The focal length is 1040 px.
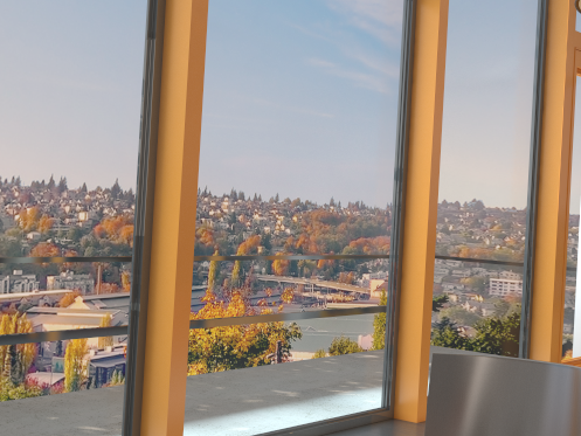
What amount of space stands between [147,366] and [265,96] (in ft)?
5.11

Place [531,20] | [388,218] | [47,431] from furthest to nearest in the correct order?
[531,20] → [388,218] → [47,431]

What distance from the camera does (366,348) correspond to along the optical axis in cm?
628

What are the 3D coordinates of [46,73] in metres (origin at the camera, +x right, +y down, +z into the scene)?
(-1.01, -0.60, 4.24)

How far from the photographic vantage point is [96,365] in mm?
4552

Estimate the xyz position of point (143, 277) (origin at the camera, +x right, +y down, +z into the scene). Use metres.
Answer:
(-0.67, 0.27, 4.70)

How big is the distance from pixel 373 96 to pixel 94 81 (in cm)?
221

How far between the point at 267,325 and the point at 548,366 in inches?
125

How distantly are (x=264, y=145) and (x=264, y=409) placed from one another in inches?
55.1

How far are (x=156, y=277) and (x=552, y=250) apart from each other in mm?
4171

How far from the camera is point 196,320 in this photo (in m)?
5.06

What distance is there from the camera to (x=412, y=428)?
20.5 ft

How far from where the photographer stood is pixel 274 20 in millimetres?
5405

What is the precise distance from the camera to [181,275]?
467 centimetres

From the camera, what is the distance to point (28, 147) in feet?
13.7

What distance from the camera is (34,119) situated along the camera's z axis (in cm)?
420

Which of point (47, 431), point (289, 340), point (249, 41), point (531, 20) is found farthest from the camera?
point (531, 20)

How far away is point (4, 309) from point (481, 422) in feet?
7.63

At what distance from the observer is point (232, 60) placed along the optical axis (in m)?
5.16

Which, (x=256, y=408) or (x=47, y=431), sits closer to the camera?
(x=47, y=431)

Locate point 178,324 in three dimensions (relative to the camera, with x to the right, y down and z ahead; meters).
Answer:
(-0.51, 0.48, 4.67)

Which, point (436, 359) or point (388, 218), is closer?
point (436, 359)

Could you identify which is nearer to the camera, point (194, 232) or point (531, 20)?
point (194, 232)
